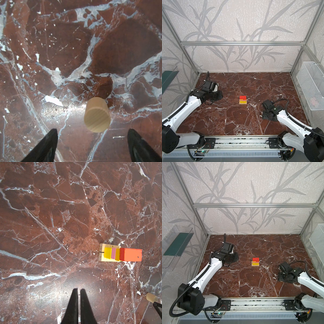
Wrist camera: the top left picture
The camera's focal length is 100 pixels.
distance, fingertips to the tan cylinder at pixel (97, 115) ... 2 cm
